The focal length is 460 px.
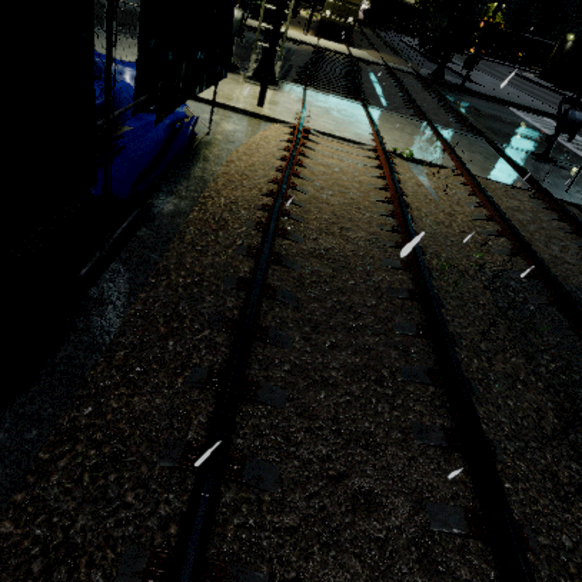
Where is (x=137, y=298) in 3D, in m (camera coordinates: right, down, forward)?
(-1.56, 0.07, 4.60)

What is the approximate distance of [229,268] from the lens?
17.3 feet

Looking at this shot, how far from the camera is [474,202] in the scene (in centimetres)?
991

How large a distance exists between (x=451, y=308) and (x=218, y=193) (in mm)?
3818

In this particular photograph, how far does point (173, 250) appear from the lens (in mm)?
5481

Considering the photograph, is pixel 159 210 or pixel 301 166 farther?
pixel 301 166

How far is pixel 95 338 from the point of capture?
405 centimetres

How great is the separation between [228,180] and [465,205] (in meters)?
5.17

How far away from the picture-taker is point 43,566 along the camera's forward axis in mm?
2414

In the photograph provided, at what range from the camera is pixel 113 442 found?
3.13 meters

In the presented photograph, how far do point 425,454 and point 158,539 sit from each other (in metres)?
2.20

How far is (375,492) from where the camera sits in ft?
10.9

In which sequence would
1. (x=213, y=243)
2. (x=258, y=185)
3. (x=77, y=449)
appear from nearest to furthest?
(x=77, y=449), (x=213, y=243), (x=258, y=185)

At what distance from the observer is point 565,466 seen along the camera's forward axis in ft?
13.8

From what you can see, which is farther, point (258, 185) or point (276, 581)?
point (258, 185)

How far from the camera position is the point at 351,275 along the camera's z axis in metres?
5.92

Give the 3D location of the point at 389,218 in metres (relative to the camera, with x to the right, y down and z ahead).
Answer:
(1.67, -1.24, 7.92)

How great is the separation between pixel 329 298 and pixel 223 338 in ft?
5.17

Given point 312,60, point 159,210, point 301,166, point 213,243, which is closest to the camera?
point 213,243

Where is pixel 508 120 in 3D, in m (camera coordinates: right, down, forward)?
(11.14, -8.76, 24.35)

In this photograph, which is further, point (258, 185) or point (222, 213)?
point (258, 185)

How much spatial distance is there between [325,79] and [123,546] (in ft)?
66.0

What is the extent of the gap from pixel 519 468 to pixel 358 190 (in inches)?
234
